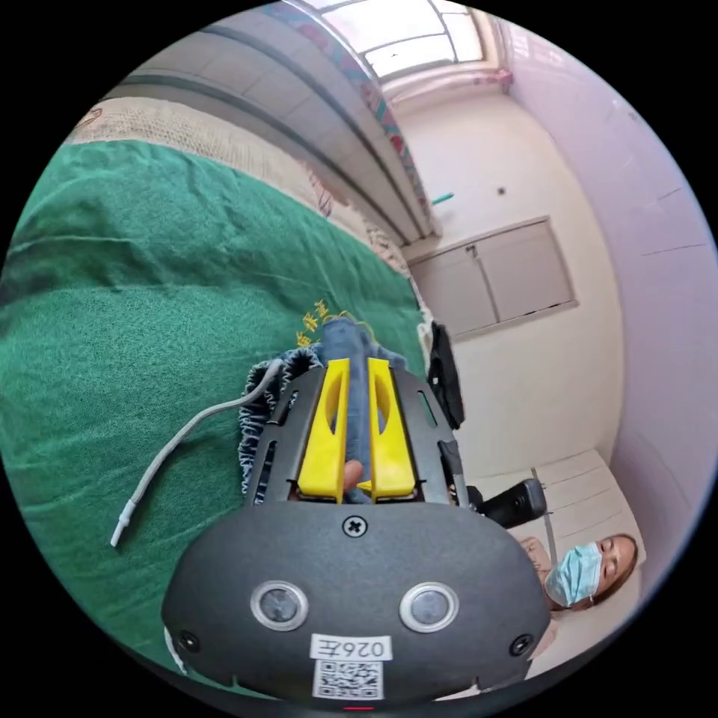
Depth estimate for point <306, 182>, please.
0.4m
Point <174, 378> vs point <499, 308>, which is nearer the lens?
A. point <174, 378>
B. point <499, 308>
A
the camera and point <461, 247> less than 3m apart?
A. Yes
B. No
A
What's the depth of point <527, 306> in this frame?
A. 1.1m
B. 2.0m
C. 3.7m
D. 0.6m
B
Give me the range from the camera to point <444, 247>.
A. 0.4m
B. 2.2m
C. 0.7m
D. 1.2m
B
